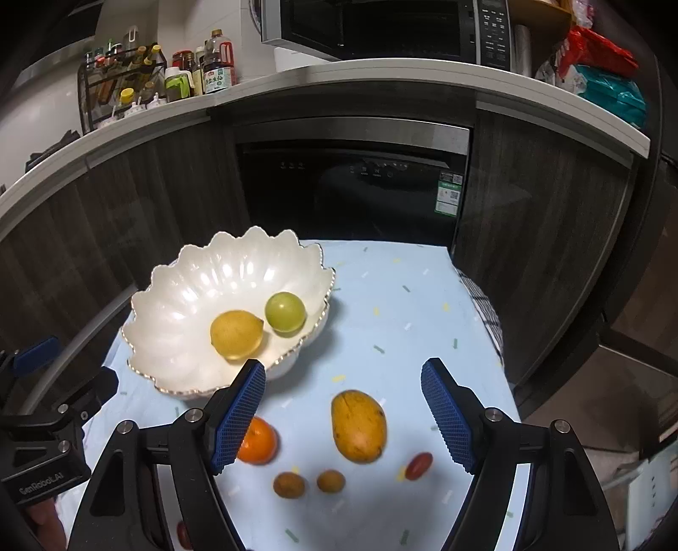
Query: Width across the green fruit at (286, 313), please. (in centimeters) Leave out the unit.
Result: 4.5
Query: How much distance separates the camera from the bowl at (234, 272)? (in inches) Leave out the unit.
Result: 15.1
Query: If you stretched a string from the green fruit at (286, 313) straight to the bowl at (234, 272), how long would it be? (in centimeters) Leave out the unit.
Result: 15.7
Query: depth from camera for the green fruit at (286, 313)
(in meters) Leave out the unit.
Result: 0.282
